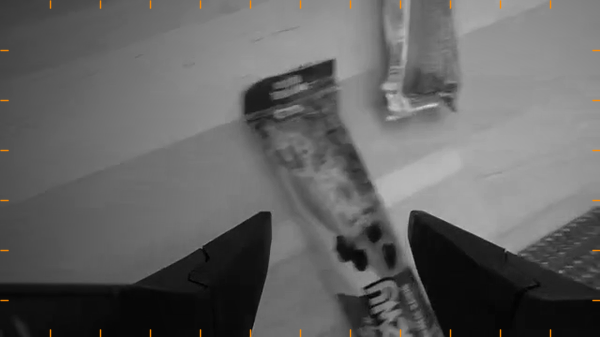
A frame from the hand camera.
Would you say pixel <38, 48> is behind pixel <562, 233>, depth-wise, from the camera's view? no
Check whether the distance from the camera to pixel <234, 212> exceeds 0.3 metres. no
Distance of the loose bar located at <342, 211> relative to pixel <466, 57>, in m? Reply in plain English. In the real scene, pixel <466, 57> and the loose bar located at <342, 211> are separated by 0.106 metres, point to point.
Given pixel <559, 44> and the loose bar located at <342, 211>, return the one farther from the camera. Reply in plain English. When pixel <559, 44> and the loose bar located at <342, 211> are compared by camera distance, the farther is pixel <559, 44>.
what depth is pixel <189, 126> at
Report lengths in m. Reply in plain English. In this image, the depth of pixel <189, 126> is roughly 0.123 metres.
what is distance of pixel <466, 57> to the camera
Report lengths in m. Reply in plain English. The image puts pixel <466, 57> at a depth of 0.149 metres.
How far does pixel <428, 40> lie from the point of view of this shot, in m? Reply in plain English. The image puts pixel <428, 40> at a depth of 0.125 metres.
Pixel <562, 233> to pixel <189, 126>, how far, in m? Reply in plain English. Measured point to point, pixel <562, 233> and pixel <189, 126> are 0.175 metres apart.
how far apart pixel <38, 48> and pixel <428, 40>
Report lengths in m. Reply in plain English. Straight-line distance, pixel <38, 48> to pixel <428, 40>: 0.157 metres.
